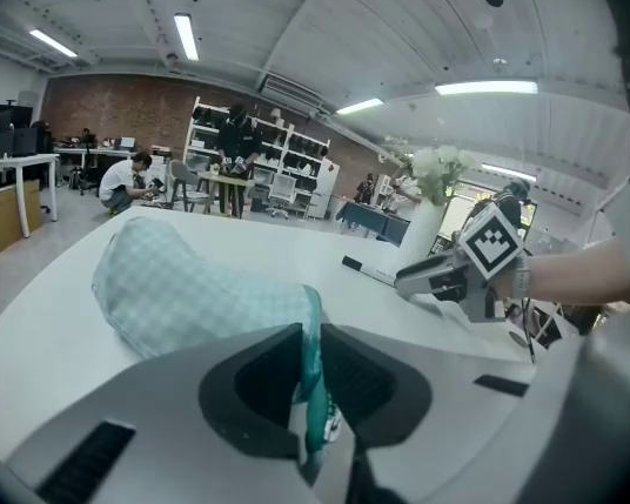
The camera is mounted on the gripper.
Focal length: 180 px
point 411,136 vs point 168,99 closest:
point 168,99
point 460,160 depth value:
0.28 m
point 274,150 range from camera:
3.44 m
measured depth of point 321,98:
3.07 m
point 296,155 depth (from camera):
3.70 m
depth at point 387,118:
3.26 m
